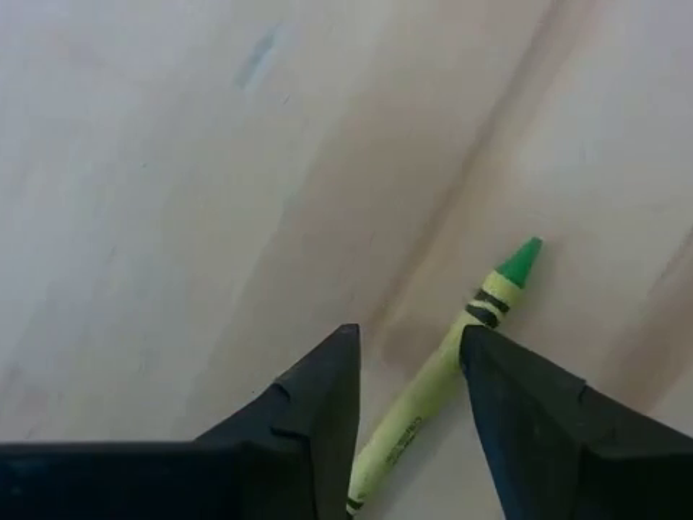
Which way is the yellow-green crayon at x=436, y=383 from the hand, and how far along each of the hand's axes in cm? Positive means right and up and forward.
=> (+0.5, -1.1, +0.1)
